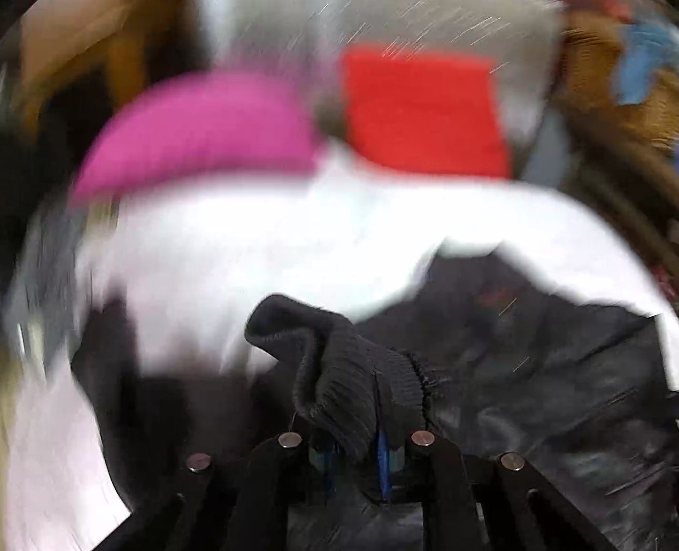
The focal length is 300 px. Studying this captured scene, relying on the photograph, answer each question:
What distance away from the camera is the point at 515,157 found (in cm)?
80.2

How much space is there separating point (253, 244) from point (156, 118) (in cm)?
27.2

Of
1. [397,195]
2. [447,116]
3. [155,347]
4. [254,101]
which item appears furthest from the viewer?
[447,116]

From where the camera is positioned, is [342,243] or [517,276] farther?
[342,243]

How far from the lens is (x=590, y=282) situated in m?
0.369

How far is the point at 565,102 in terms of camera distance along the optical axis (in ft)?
1.836

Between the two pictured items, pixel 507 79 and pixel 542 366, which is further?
pixel 507 79

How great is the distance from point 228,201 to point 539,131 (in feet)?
3.284

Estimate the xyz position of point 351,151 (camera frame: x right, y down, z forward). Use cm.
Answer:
(2.6, -28.5, 63.4)

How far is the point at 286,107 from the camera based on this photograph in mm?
441

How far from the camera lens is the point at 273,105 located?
426 mm

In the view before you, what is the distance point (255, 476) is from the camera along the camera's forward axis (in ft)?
0.190

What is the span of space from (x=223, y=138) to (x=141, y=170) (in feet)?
0.445

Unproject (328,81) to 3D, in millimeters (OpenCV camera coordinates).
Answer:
(-35, -543, 693)

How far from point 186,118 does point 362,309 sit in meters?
0.382

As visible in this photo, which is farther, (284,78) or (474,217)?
(284,78)

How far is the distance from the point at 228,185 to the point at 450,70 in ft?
2.096

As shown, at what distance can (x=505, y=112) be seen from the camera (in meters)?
0.706

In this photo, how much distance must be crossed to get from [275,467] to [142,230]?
18.40 inches

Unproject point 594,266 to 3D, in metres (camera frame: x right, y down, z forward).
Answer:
(0.477, -0.033, 0.402)

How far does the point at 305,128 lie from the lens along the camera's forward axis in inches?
16.05

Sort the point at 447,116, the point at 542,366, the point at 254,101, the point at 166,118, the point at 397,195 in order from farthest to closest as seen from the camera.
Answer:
the point at 447,116, the point at 397,195, the point at 254,101, the point at 166,118, the point at 542,366

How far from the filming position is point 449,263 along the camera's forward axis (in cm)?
35.2
